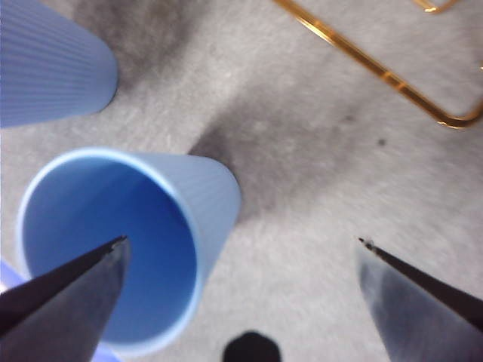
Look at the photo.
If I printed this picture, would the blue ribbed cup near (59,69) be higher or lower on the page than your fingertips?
Higher

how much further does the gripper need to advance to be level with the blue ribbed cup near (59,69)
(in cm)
7.5 cm

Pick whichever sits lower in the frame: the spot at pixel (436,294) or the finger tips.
The spot at pixel (436,294)

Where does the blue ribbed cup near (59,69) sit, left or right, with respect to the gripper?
Left

